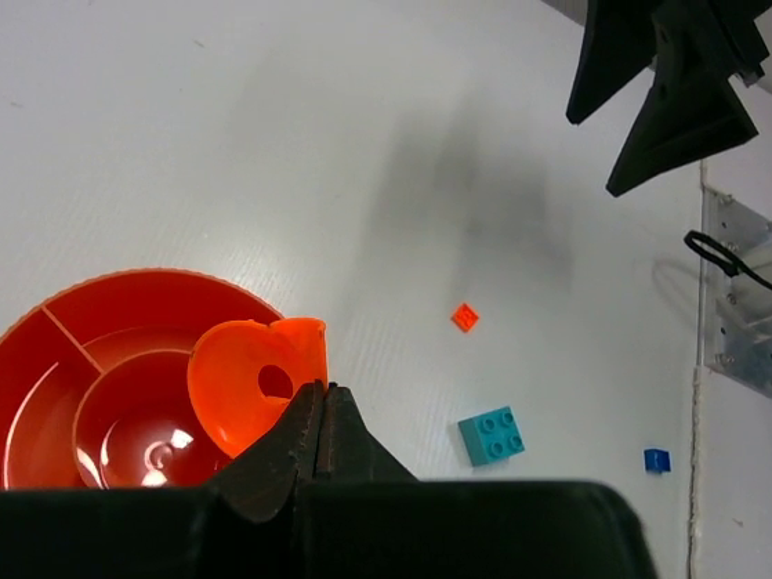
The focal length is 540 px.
Input: Hey, how wide's the small teal cube seen at <490, 435>?
Output: 3.6 centimetres
